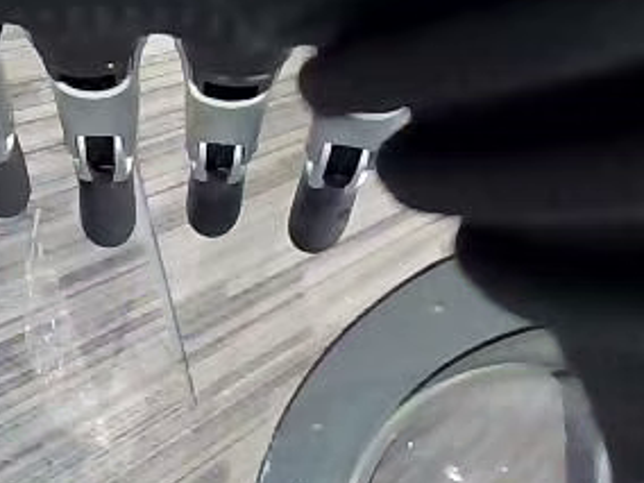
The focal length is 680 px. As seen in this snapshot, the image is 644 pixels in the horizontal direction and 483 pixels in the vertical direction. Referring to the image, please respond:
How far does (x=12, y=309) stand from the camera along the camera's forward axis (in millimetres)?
573

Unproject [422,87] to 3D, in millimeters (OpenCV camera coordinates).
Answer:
(10, -15, 74)

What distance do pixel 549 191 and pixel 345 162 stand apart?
8.0cm

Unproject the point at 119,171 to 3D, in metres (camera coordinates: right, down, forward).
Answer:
(-0.050, -0.017, 0.166)

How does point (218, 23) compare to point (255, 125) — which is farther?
point (255, 125)

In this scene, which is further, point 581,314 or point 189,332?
point 189,332

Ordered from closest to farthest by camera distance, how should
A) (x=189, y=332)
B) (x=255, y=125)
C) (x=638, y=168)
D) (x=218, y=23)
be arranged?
(x=638, y=168) → (x=218, y=23) → (x=255, y=125) → (x=189, y=332)

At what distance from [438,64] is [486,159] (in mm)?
10

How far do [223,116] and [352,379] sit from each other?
34.6cm

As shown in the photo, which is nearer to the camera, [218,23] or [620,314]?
[620,314]

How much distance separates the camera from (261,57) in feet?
0.345

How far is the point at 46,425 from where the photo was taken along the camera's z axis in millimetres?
596

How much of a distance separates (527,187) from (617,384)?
0.064 feet

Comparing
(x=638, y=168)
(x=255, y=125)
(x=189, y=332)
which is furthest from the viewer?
(x=189, y=332)

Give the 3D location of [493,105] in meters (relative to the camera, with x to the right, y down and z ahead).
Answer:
(0.016, -0.012, 0.069)

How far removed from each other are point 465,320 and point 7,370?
39.4 cm

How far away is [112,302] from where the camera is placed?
0.652m

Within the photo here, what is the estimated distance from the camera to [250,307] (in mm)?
797

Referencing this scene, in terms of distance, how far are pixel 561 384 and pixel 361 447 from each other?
0.134 metres

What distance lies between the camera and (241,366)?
0.789 meters

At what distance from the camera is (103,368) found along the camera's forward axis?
0.643 meters

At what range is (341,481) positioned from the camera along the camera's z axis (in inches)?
18.18

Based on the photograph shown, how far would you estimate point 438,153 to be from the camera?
0.077 metres
